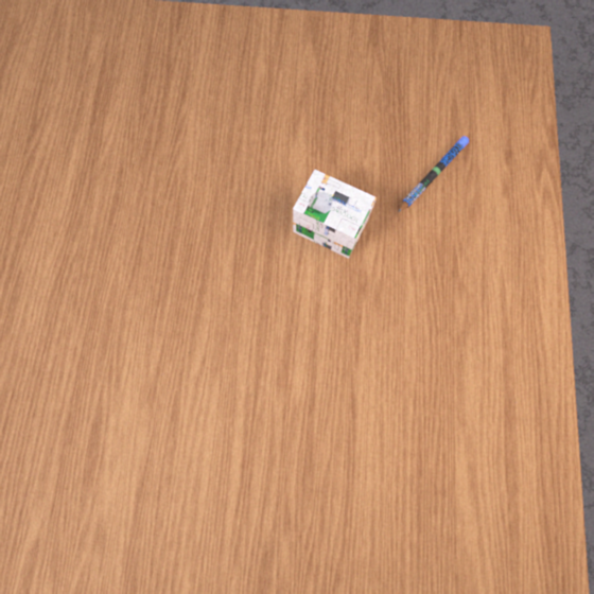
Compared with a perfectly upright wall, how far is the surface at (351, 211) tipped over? roughly 90°
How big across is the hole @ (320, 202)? roughly 2.5 cm
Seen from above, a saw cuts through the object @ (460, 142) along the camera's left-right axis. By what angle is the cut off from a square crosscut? roughly 42°
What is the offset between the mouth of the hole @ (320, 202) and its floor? roughly 1.3 cm
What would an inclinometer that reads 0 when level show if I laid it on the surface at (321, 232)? roughly 90°
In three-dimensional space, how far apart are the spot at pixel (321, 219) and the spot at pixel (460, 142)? roughly 21.7 cm
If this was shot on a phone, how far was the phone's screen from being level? roughly 13°
